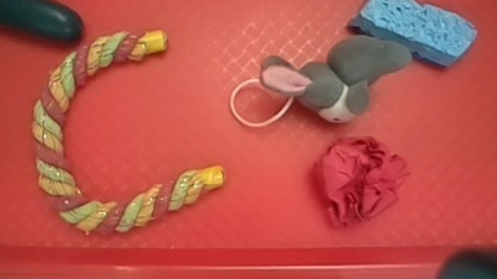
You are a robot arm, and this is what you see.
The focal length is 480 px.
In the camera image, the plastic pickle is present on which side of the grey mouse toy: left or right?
left
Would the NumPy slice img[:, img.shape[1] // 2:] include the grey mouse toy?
yes
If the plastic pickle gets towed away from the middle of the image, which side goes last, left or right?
right
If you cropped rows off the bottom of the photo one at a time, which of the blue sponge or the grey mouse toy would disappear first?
the grey mouse toy
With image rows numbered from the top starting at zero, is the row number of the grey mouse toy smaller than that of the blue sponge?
no
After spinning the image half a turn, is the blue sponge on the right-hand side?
no
